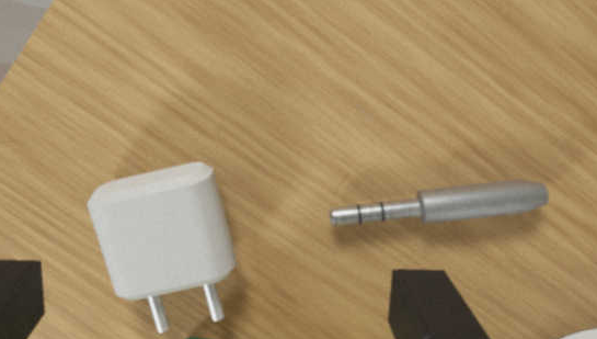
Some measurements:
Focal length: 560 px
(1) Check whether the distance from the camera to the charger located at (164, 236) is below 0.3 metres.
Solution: Yes.
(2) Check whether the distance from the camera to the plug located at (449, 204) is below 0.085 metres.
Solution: No.
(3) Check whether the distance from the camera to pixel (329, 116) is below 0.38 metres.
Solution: Yes.
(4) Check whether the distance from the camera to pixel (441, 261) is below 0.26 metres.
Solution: Yes.
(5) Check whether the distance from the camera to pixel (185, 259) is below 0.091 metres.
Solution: No.
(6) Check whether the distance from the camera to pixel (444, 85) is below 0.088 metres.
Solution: No.
